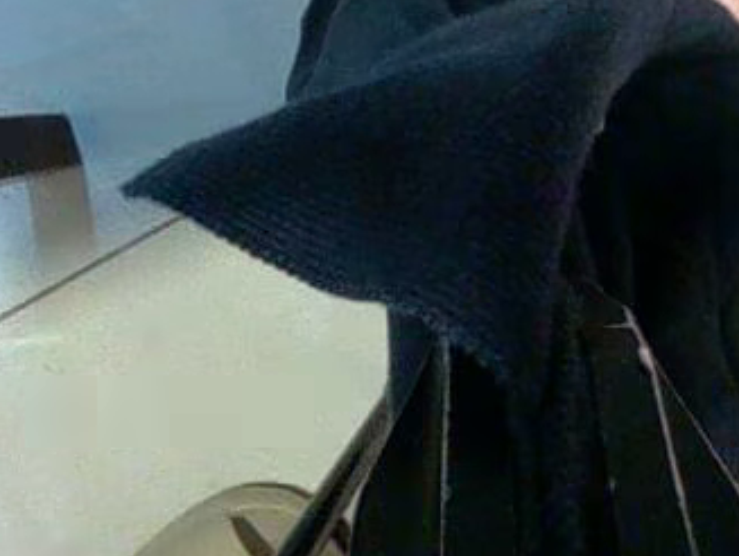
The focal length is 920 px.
the point at <629, 534> depth (from camera): 6.9 cm
distance camera to the dark knitted cloth @ <507, 150>: 7.7 cm
Euclidean the dark knitted cloth @ <507, 150>–the point at <466, 276>: 1.2 cm
the point at <322, 263> distance from lens: 7.6 cm
the point at <550, 308> observed depth: 7.7 cm
d(the point at <322, 263>, the point at <584, 536>): 3.0 cm
the point at <654, 507> distance to camera: 7.0 cm
depth of the point at <466, 276>: 7.5 cm
